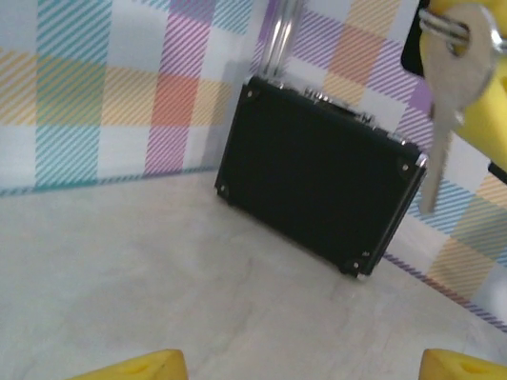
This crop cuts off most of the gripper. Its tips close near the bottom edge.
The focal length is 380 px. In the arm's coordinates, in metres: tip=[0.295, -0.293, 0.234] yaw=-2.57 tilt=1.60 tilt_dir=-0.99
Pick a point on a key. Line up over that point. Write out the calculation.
Key: pixel (458, 71)
Where the gripper would land: (302, 371)
Error right in the image ~ 0.004 m
Error up in the image ~ 0.002 m
Image right, in the arm's axes = (cos(yaw), sin(yaw)) = (cos(-2.57), sin(-2.57)) = (-0.841, -0.541)
Image up, in the arm's axes = (-sin(yaw), cos(yaw)) = (0.541, -0.841)
Move = error right * image right + error up * image up = 0.004 * (-0.841, -0.541) + 0.002 * (0.541, -0.841) = (-0.002, -0.004) m
Goal = tip + move = (0.295, -0.293) + (-0.002, -0.004) = (0.293, -0.297) m
Length of the move = sqrt((-0.002)**2 + (-0.004)**2) = 0.004 m
Lined up to begin with (within 0.02 m)? 0.004 < 0.02, so yes
